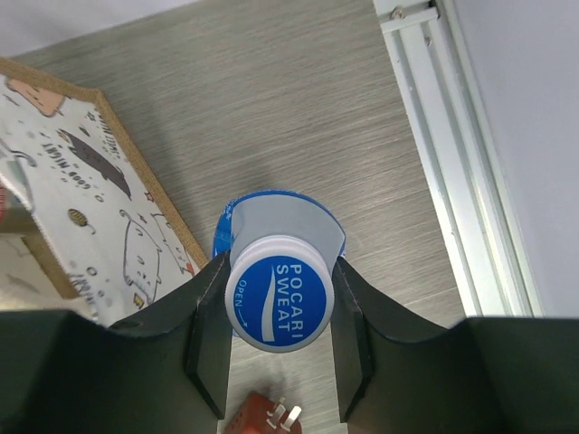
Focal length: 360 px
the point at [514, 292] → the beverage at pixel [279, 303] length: 36.3 cm
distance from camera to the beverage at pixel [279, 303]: 9.6 cm
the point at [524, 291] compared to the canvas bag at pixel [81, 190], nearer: the canvas bag at pixel [81, 190]
